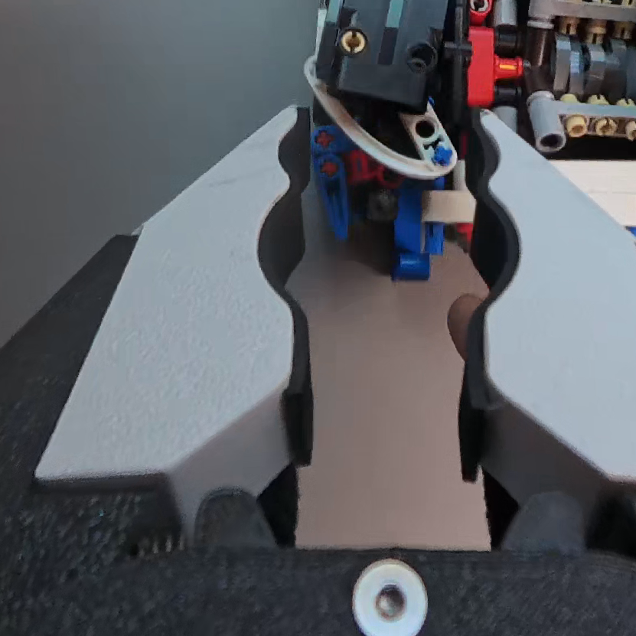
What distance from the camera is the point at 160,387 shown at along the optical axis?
0.078m

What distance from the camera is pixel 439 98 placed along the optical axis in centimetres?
14.0

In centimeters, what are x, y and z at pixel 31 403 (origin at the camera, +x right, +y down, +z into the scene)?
(-3.1, 0.8, 7.8)

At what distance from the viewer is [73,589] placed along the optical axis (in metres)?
0.061

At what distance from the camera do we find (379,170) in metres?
0.152

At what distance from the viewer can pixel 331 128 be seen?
0.501 feet

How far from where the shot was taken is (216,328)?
83mm

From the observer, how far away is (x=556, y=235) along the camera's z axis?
90mm

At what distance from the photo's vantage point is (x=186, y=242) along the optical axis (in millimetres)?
96

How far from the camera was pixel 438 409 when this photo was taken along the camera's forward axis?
184 millimetres
